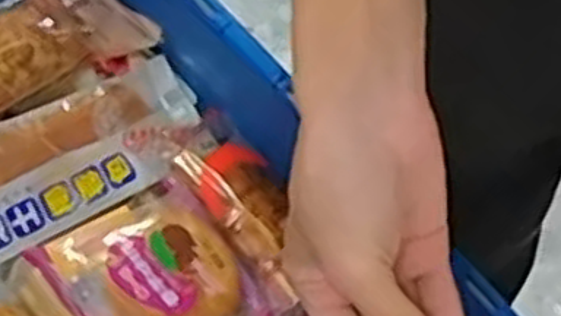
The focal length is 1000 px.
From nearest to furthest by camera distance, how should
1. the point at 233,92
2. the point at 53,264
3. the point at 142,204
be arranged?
the point at 53,264 < the point at 142,204 < the point at 233,92

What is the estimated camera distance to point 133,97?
0.68 metres

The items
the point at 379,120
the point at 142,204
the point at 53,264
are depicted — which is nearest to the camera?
the point at 379,120

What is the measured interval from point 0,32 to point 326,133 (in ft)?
1.14

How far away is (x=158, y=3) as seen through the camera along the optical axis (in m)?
0.73

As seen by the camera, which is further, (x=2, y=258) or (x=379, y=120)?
(x=2, y=258)

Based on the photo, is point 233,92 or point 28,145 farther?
point 233,92

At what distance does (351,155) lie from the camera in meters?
0.39

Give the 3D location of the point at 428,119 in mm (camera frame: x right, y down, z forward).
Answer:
(58, -15, 397)

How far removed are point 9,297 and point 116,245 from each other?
0.304ft

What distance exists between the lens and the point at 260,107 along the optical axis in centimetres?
73.1

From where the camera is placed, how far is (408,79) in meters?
0.39

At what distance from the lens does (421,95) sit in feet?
1.30

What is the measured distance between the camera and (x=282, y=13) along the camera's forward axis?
1.47m

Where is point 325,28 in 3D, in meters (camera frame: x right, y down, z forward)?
(0.017, -0.050, 0.392)

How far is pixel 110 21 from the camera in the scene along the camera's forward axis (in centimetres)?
68.7

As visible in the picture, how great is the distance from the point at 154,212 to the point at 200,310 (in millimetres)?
76

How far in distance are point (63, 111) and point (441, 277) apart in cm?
32.2

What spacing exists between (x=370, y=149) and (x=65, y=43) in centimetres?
34.4

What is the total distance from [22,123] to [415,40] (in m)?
0.33

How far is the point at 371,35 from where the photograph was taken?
0.39 m

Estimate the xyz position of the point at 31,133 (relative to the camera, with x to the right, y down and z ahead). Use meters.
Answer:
(-0.160, -0.016, 0.636)

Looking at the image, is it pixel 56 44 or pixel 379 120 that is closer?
pixel 379 120
